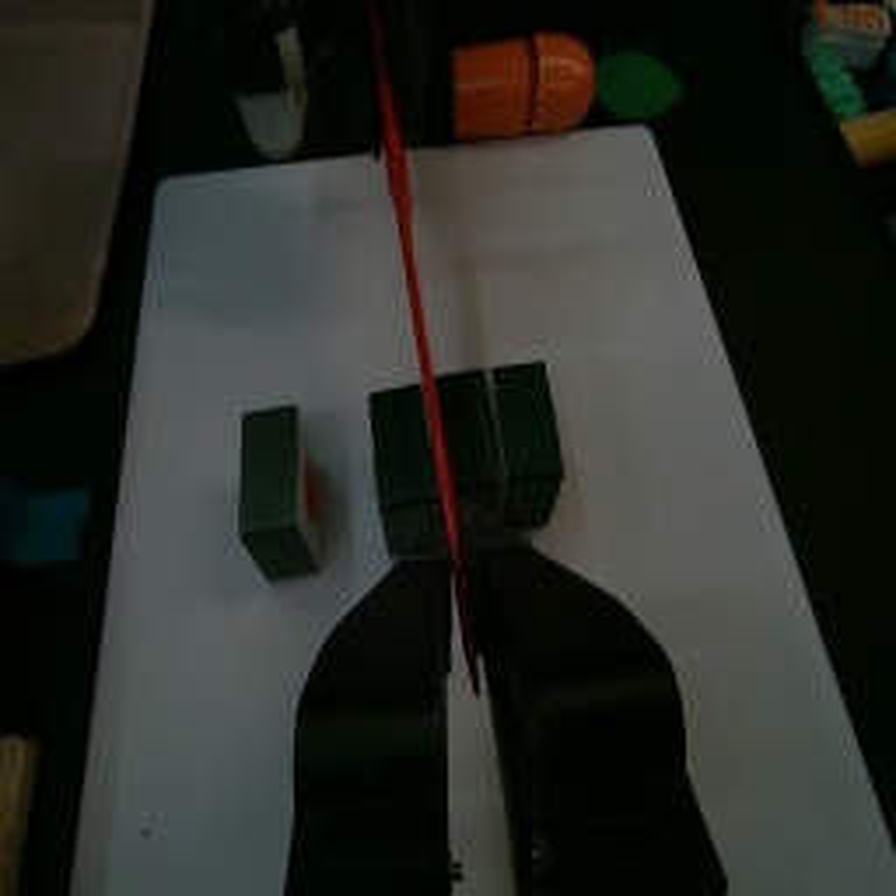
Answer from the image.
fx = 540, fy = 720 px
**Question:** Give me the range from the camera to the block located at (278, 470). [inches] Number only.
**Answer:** 7.2

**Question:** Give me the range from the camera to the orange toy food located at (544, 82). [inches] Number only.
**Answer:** 10.9

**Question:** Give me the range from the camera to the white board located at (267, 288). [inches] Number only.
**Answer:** 10.1

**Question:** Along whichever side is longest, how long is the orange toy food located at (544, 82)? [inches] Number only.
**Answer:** 2.9

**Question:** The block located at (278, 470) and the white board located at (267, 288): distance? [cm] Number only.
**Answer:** 10.2

